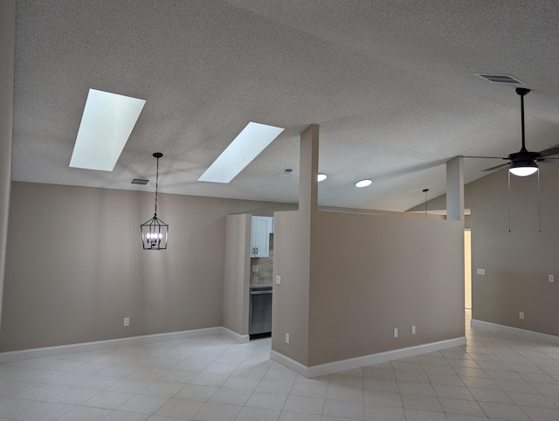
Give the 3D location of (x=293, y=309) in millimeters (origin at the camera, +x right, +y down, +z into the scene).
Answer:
(174, 1273, 4672)

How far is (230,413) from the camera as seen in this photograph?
11.3ft

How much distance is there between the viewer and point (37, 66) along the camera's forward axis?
2920 mm

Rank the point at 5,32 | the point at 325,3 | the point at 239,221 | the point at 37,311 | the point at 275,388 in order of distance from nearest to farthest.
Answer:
the point at 5,32 < the point at 325,3 < the point at 275,388 < the point at 37,311 < the point at 239,221

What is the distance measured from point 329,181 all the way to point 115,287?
387 centimetres

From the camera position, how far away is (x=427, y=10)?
208 cm

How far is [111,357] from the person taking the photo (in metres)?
4.98

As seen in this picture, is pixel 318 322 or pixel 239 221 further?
pixel 239 221

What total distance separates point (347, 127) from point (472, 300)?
4.96m

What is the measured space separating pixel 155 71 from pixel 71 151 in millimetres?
1877

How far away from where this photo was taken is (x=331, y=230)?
464 centimetres

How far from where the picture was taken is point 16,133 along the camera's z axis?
3.79m

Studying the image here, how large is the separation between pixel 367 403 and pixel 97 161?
433cm

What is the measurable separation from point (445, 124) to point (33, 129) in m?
4.87

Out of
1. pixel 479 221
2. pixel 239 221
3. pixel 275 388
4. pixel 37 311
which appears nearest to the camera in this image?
pixel 275 388

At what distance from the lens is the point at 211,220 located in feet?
21.0

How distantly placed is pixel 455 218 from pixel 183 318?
15.9 feet

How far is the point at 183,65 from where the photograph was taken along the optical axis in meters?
3.15

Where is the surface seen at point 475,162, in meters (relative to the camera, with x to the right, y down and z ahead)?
(3.49, -0.85, 6.48)

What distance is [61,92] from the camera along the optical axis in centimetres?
324

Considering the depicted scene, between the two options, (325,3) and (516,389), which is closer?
(325,3)

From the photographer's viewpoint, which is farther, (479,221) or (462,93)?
(479,221)

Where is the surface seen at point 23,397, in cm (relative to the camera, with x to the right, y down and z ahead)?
(-263, 192, 373)
